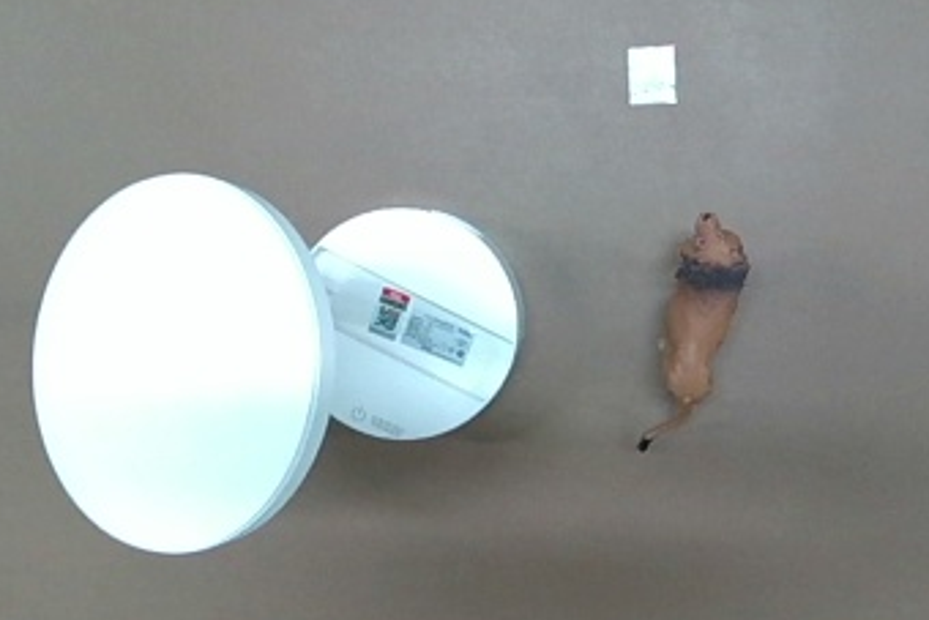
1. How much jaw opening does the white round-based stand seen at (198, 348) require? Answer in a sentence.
My estimate is 9.2 cm.
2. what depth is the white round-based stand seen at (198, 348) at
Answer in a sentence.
It's about 31.7 cm away.
